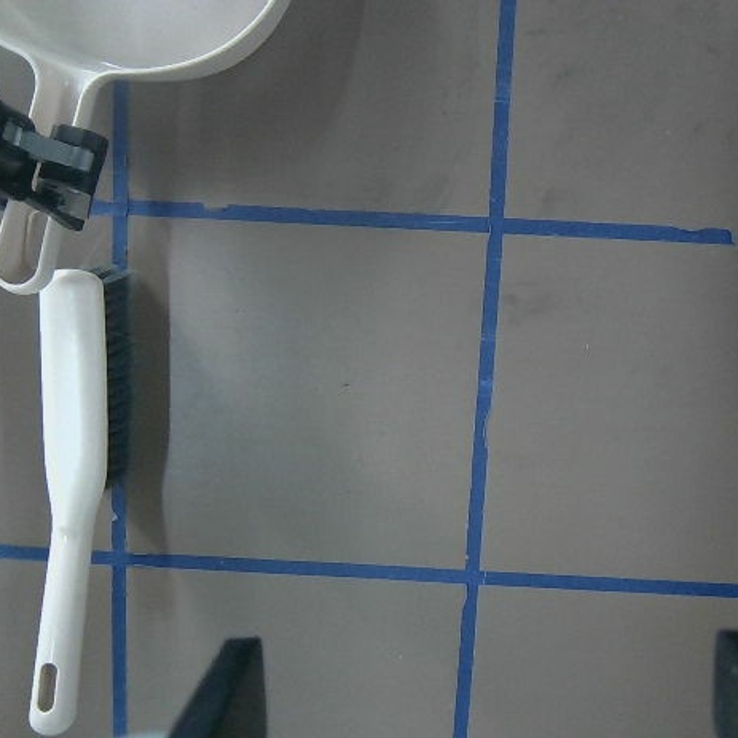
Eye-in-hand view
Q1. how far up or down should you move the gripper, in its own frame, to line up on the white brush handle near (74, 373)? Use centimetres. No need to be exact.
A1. up: 4 cm

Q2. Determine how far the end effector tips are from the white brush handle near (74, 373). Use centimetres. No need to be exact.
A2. 36 cm

